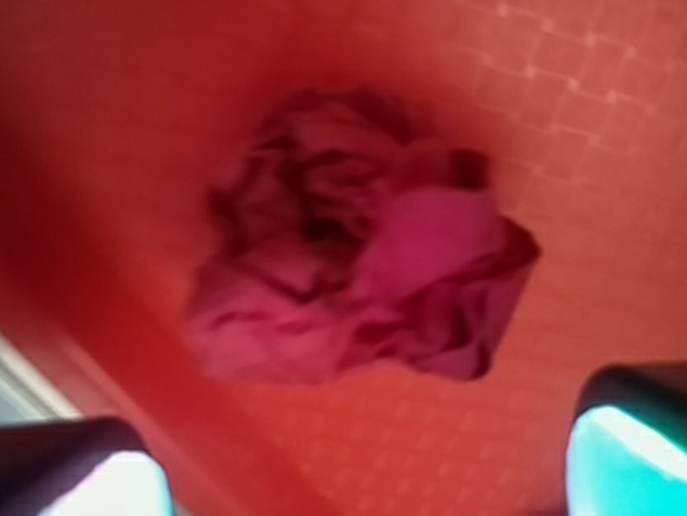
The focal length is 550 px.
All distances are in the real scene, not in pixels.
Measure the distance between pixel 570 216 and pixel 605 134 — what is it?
17 millimetres

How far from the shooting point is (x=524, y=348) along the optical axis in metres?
0.118

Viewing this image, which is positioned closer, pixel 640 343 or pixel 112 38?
pixel 112 38

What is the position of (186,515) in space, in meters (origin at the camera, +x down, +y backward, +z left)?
(0.057, -0.123, 0.035)

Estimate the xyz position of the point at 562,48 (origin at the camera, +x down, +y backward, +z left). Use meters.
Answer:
(-0.036, -0.089, -0.038)

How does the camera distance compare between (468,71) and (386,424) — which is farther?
(386,424)

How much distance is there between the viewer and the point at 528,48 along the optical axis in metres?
0.089

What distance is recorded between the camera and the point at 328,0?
0.280 feet

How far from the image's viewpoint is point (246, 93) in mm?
92

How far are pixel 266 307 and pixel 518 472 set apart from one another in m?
0.096

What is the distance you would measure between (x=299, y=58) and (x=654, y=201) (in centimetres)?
7.4

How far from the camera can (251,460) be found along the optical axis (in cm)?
12.2

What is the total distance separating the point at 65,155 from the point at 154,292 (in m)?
0.030

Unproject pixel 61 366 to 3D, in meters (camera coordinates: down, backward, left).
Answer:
(0.019, -0.098, 0.050)

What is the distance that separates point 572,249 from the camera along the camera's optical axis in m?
0.107

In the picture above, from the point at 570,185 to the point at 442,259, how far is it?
4.9 cm

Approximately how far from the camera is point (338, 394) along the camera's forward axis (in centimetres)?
12.2

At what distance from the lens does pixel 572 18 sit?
0.285 ft

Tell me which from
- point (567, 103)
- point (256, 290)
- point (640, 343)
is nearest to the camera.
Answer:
point (256, 290)

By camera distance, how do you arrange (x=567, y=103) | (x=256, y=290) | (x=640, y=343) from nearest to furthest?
(x=256, y=290)
(x=567, y=103)
(x=640, y=343)

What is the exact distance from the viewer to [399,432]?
0.128 metres

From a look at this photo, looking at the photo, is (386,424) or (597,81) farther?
(386,424)
